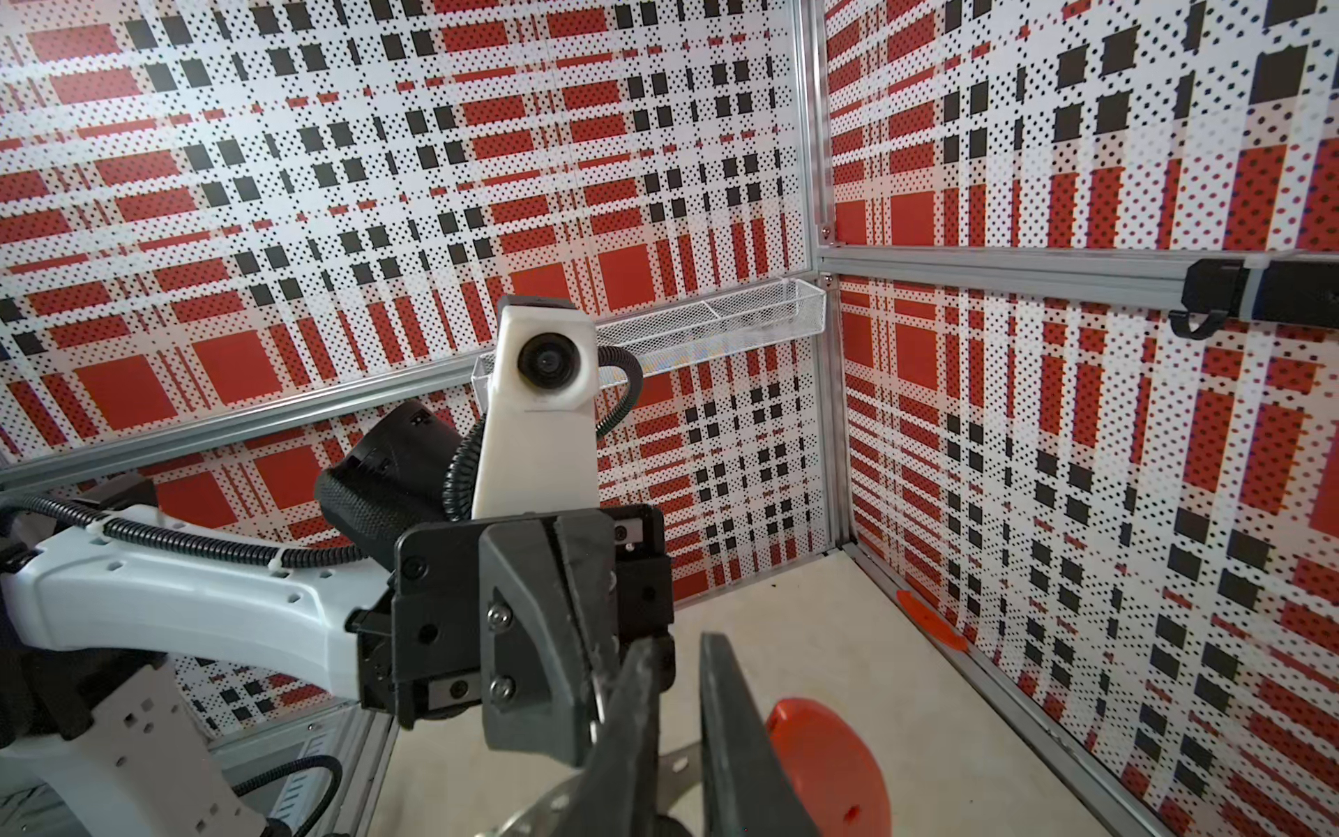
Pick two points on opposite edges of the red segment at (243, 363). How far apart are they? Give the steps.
Physical size ≈ 6.8 cm
Edges: (210, 379), (265, 354)
Size in pixels = √((265 - 210)² + (379 - 354)²) = 60 px
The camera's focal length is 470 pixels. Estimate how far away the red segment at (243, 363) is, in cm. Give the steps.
Depth = focal length × physical size / size in pixels = 470 × 6.8 / 60 = 53.3 cm
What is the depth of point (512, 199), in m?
0.581
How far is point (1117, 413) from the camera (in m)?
0.382
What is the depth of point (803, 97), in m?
0.624
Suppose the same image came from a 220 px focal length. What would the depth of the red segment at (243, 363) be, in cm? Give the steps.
Depth = focal length × physical size / size in pixels = 220 × 6.8 / 60 = 24.9 cm
